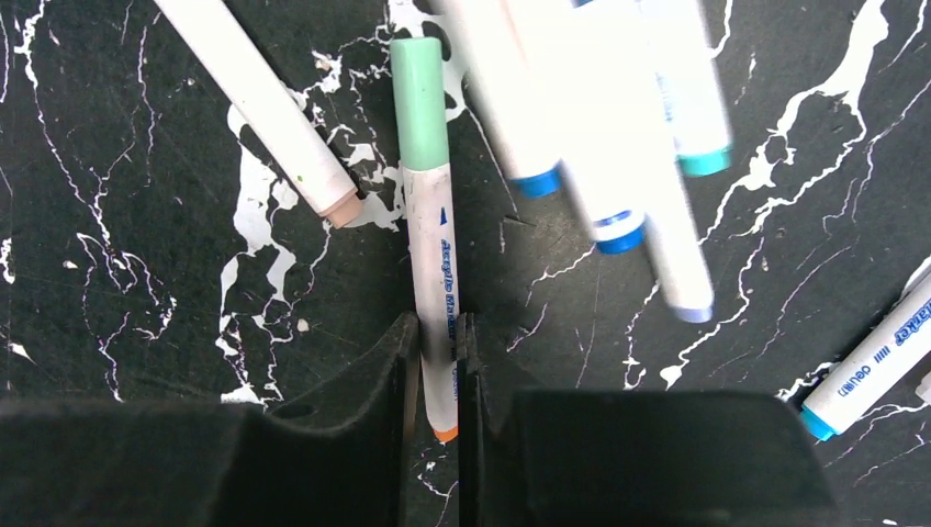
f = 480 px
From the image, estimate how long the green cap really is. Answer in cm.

3.0 cm

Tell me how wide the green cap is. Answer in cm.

1.2 cm

